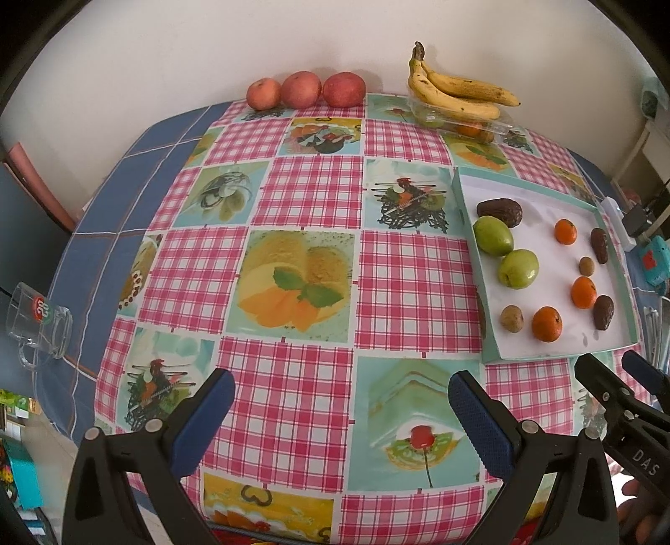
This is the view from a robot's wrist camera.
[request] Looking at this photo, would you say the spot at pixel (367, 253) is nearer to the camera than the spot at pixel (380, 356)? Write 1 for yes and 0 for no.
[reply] 0
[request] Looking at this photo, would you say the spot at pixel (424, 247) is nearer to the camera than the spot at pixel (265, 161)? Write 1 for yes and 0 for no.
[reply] 1
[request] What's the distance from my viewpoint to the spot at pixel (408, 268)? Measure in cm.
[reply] around 24.8 centimeters
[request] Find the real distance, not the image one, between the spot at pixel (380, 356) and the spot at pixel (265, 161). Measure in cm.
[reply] around 29.8 centimeters
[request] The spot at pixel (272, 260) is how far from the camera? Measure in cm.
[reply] around 25.6 centimeters
